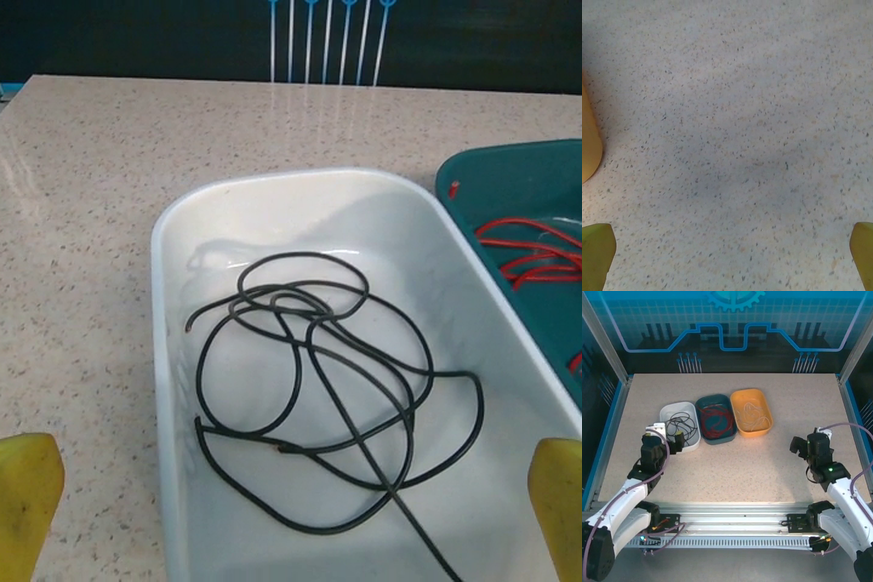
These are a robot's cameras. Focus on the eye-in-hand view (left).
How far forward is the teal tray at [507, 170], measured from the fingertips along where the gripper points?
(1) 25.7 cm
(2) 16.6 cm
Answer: (1)
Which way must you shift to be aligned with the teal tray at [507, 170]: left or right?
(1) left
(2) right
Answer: (2)
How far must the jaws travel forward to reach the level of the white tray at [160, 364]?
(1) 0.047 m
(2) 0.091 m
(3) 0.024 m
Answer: (2)
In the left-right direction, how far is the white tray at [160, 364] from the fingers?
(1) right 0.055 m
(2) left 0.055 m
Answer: (2)
